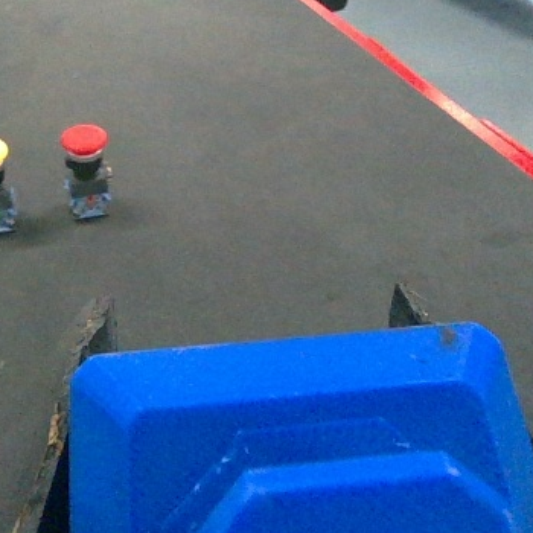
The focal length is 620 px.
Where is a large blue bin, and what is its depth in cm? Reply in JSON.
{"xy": [372, 431], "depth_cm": 6.1}
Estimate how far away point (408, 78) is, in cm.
82.6
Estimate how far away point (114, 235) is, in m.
0.523
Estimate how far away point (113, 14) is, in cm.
97.9
